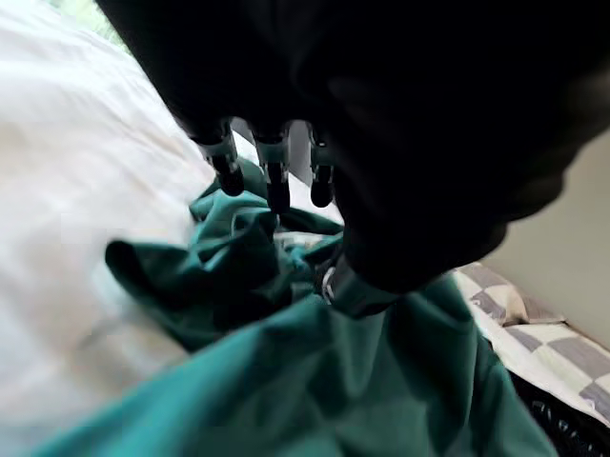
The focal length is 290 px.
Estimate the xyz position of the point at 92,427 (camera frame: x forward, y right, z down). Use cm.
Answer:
(6.4, -4.9, 4.2)

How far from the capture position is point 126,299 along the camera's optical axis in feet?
0.333

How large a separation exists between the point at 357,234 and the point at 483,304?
1.141 m

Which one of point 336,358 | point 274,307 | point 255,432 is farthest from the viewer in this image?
point 274,307

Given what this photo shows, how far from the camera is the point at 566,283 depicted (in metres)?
1.114

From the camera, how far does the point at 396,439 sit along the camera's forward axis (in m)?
0.114

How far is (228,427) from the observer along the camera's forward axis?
0.082 meters

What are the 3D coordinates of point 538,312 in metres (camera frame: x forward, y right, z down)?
(1.043, 0.813, 0.271)

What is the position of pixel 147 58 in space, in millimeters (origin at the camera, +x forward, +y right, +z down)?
(61, -36, -38)

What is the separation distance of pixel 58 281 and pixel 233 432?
0.070m

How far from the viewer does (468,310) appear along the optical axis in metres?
0.147

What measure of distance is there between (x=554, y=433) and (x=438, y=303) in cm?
9.8

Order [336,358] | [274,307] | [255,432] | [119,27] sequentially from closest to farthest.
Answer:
[119,27], [255,432], [336,358], [274,307]

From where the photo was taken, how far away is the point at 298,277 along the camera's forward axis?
15.4 cm

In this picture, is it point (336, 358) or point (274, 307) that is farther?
point (274, 307)

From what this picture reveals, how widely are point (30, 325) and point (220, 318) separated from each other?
64 millimetres

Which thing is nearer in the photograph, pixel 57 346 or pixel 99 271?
pixel 57 346

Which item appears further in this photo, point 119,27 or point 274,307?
point 274,307

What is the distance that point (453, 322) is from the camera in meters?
0.143

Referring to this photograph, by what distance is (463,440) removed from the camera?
0.137m

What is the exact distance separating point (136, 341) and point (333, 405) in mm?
72

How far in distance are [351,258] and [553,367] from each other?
1013 mm

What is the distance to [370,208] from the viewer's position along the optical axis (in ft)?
0.210
